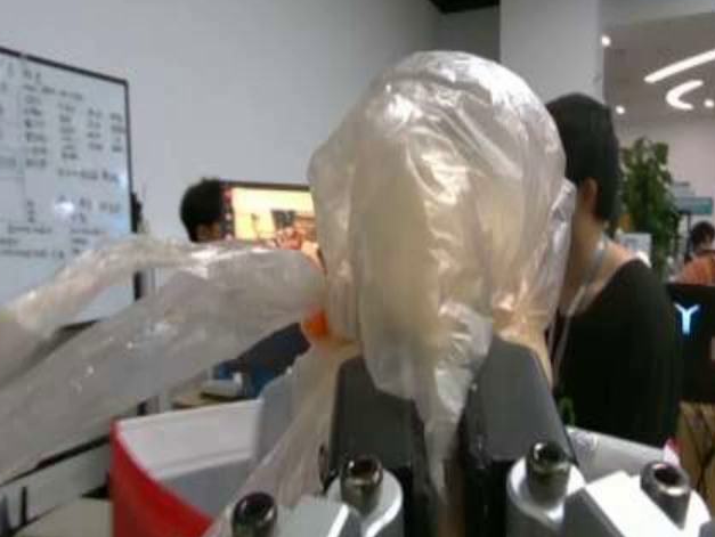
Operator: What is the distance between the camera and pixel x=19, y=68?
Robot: 233.7cm.
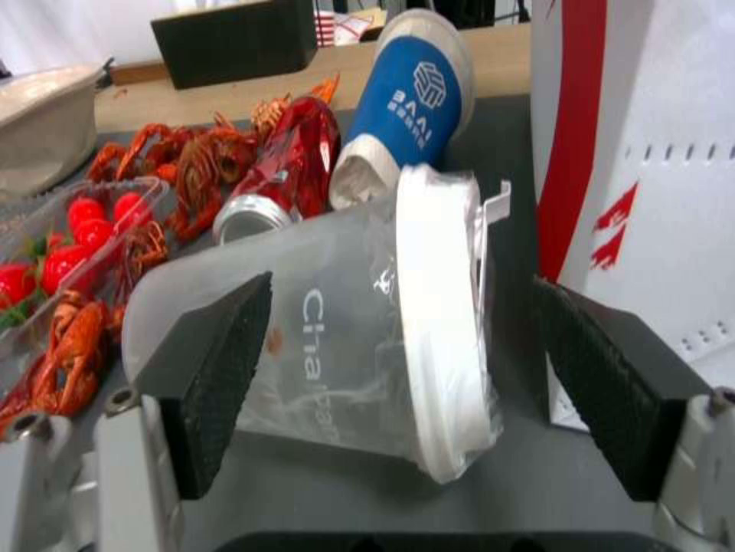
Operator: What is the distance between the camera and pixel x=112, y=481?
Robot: 6.3cm.
